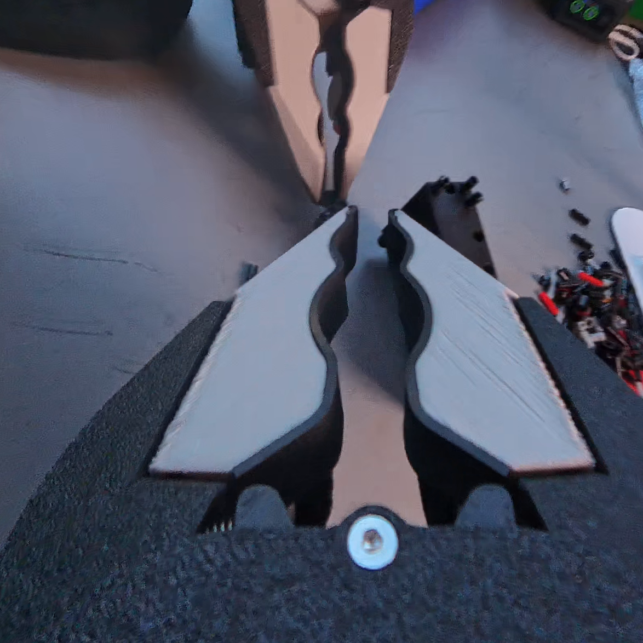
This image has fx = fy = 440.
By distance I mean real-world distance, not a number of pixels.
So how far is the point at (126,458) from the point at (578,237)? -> 0.322 metres
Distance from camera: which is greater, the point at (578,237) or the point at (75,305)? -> the point at (578,237)
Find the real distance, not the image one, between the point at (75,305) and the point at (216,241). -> 0.069 metres
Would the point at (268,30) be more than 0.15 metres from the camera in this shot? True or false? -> true
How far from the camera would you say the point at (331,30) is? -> 0.223 metres
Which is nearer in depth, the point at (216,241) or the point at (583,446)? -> the point at (583,446)
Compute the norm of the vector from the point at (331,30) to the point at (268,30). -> 0.047 metres
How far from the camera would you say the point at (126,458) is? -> 0.073 metres
